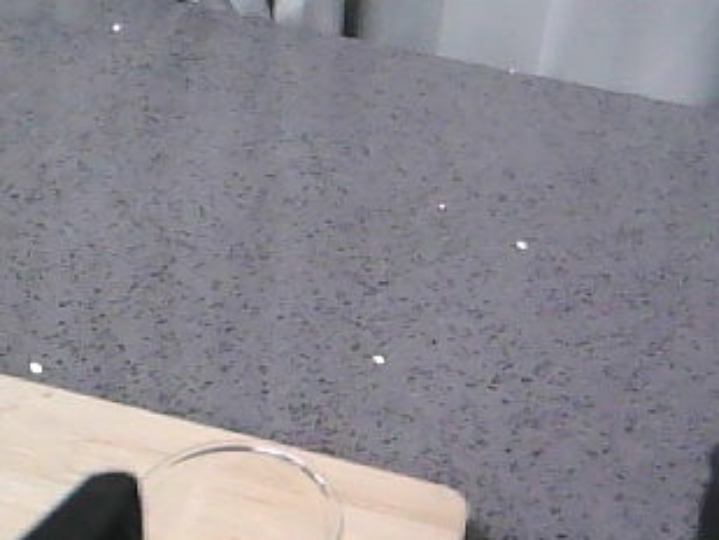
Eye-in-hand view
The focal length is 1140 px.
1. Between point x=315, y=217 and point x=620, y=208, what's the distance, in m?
Just about 0.143 m.
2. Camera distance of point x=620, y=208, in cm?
I'd say 52.1 cm.
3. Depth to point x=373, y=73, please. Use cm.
The depth is 60.7 cm.
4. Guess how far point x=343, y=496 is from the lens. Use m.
It's 0.347 m away.
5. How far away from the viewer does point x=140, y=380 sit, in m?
It's 0.406 m away.
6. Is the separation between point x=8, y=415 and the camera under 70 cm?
Yes.
